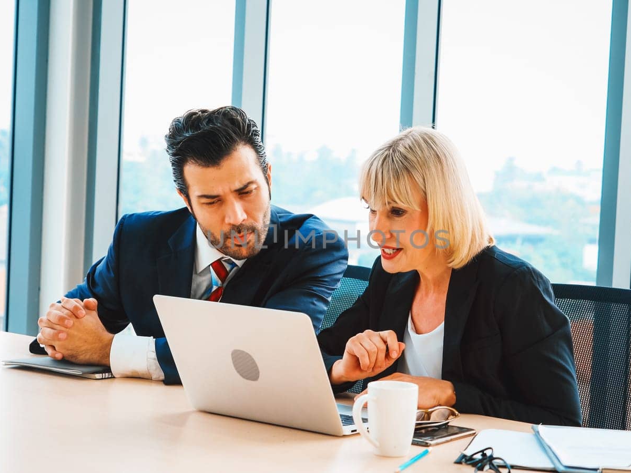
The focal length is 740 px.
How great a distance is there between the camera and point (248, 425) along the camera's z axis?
1.29m

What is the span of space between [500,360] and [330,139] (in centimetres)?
160

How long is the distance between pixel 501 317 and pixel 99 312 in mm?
1116

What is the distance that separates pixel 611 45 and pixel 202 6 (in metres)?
1.77

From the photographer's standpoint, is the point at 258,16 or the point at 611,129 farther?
the point at 258,16

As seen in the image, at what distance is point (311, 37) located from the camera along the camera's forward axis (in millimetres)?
3030

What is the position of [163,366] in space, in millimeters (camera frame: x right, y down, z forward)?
(-327, 281, 1598)

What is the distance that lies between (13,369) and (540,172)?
70.3 inches

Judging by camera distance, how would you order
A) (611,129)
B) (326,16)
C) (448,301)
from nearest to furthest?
(448,301), (611,129), (326,16)

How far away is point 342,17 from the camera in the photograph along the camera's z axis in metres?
2.96

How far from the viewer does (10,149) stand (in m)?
3.35

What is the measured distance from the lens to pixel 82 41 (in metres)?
3.35

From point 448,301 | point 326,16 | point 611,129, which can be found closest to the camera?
point 448,301

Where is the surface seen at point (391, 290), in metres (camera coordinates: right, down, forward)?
(0.19, 0.13, 1.84)

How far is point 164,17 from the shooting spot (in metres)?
3.40

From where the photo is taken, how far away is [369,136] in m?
2.91

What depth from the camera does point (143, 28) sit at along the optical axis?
3.43 metres

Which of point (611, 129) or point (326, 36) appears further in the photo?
point (326, 36)

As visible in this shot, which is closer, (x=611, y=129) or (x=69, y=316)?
(x=69, y=316)

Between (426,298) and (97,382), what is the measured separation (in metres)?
0.79

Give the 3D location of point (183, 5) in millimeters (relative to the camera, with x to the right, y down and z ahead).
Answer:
(-599, -1047, 3353)

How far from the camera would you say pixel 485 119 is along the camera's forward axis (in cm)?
264

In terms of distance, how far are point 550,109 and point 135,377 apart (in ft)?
5.49
